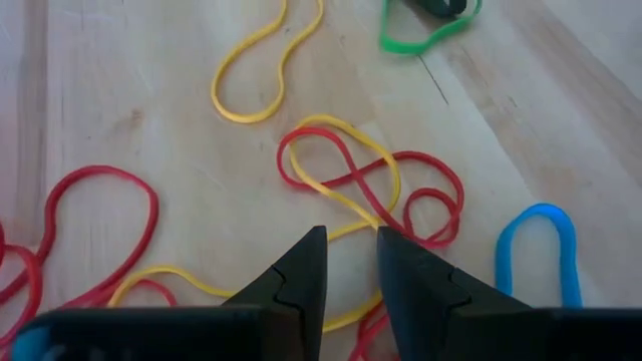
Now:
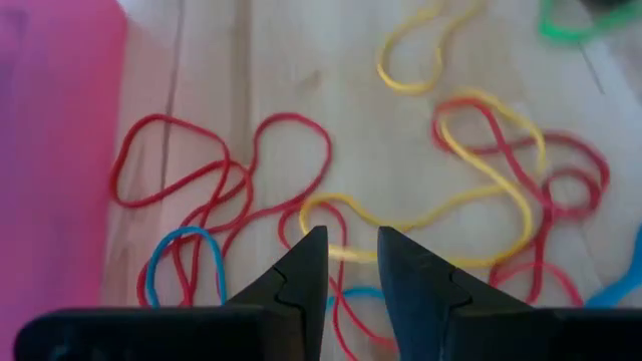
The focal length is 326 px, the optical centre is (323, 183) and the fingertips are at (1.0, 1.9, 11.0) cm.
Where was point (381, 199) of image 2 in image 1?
[221, 260]
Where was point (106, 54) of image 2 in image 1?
out of view
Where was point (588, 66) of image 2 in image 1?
[431, 79]
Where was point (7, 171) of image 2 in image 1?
out of view
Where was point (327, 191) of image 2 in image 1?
[152, 262]
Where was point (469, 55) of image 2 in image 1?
[314, 75]
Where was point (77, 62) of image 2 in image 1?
out of view
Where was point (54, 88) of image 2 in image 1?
out of view
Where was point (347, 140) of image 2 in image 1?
[177, 192]
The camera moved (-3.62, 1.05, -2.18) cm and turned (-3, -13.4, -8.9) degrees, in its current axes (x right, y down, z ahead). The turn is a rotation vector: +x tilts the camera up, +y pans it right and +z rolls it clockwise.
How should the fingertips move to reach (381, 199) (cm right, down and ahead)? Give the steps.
Same point in image 1: (221, 260)
Lens distortion: small
With the camera's turn undone = (221, 260) rotated by (3, 13.4, 8.9) degrees = (292, 229)
Parallax in x = 292 - 381 = -89 px
Pixels from centre = 292 - 323 = -31 px
Depth = (focal length * move right - pixels from centre * move ahead) / parallax = (326 * (-3.62) - (-31) * (-2.18)) / (-89) = (-1180.12 - 67.58) / (-89) = -1247.7 / (-89) = 14.0 cm
Right of the camera = (x - centre x) * depth / focal length = (381 - 323) * 14.0 / 326 = 2.5 cm
Down from the camera = (y - centre y) * depth / focal length = (199 - 183) * 14.0 / 326 = 0.7 cm
Offset = (right, down, depth) - fingertips = (2.5, 0.7, 14.0) - (1.0, 1.9, 11.0) = (1.5, -1.2, 3.0) cm
Would the fingertips close on that exact spot? no
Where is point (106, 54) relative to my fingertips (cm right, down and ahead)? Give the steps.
Same point in image 1: out of view, so can't triangulate
Depth by eye ~ 17.9 cm
Right of the camera ~ -12.1 cm
Down from the camera ~ -7.2 cm
Offset = (right, down, depth) - fingertips = (-12.1, -7.2, 17.9) - (1.0, 1.9, 11.0) = (-13.1, -9.1, 6.9) cm
Would the fingertips close on that exact spot? no
